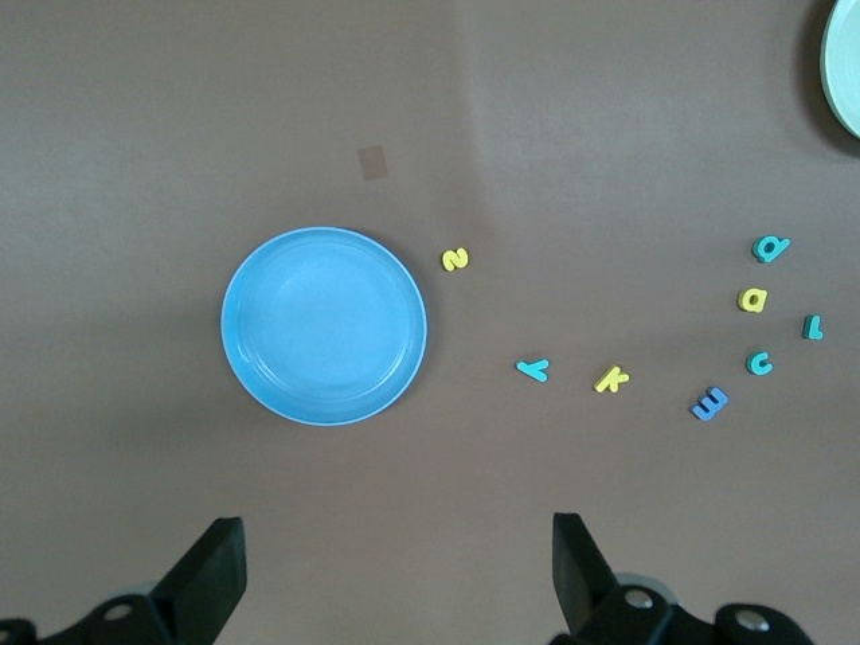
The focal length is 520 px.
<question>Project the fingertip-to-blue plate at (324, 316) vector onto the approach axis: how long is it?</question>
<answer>approximately 0.364 meters</answer>
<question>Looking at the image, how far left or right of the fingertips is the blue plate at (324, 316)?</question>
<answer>left 0.100 meters</answer>
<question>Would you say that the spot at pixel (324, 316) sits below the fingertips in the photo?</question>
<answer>no</answer>
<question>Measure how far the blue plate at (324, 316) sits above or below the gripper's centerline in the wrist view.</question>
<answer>up 0.043 meters</answer>
